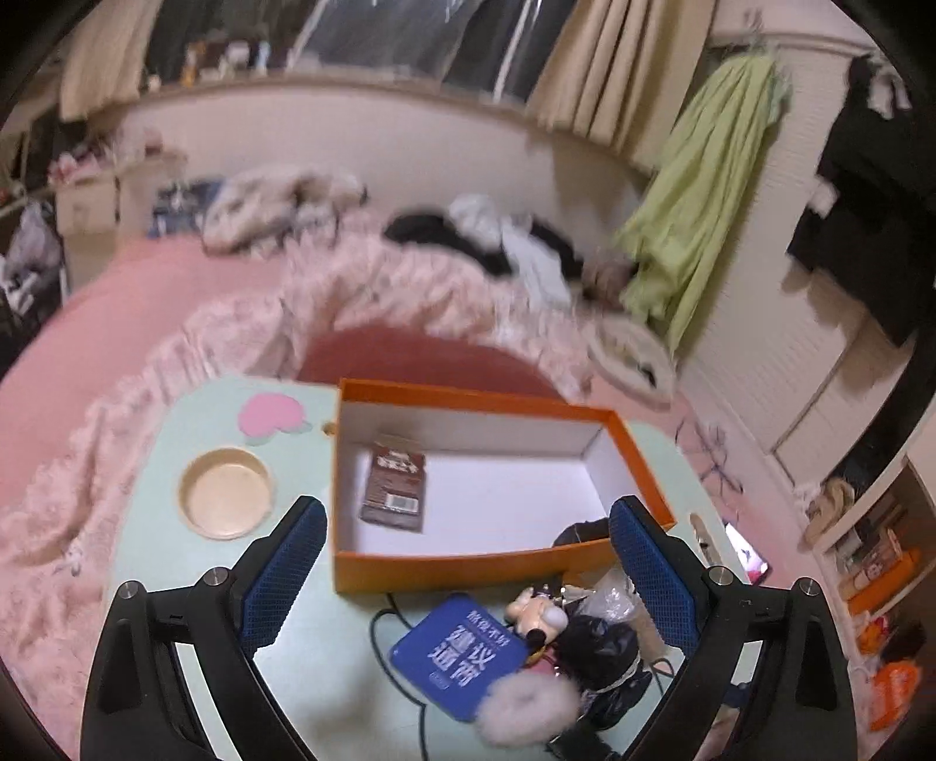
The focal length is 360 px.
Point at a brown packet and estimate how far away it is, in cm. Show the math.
Position in the image: (393, 489)
Edge pixels: (366, 482), (424, 493)
Size in the image = √((424 − 366)² + (493 − 482)²) = 59 px
True size ≈ 4.2 cm
Depth = focal length × true size ÷ size in the image = 360 × 4.2 ÷ 59 = 25.6 cm
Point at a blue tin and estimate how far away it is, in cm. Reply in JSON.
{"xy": [463, 656], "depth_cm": 16.6}
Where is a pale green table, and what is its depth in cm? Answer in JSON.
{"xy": [328, 662], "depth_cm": 15.6}
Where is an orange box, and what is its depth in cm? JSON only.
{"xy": [468, 565], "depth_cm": 17.8}
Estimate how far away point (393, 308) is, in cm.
55.2
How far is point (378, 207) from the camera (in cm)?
112.5
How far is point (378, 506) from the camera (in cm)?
23.3
